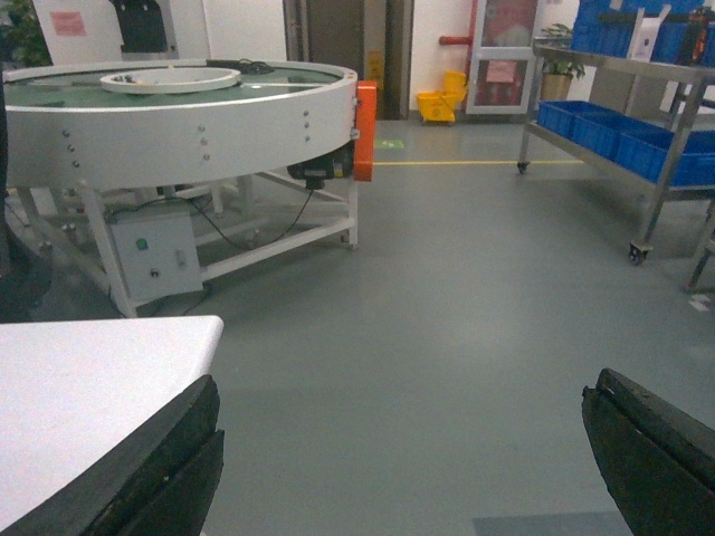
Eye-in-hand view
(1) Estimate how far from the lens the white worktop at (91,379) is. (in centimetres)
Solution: Around 46.5 centimetres
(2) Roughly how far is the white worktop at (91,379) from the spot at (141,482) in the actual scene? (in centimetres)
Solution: Around 47.0 centimetres
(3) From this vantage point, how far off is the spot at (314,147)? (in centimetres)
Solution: Around 171.0 centimetres
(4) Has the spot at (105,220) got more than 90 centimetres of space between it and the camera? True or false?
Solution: True
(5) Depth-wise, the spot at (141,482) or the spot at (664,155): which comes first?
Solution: The spot at (141,482)
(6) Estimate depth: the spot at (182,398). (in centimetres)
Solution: Around 8.9 centimetres
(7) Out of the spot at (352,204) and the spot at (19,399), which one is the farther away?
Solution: The spot at (352,204)
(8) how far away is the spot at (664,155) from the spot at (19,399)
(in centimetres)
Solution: Around 251.8 centimetres
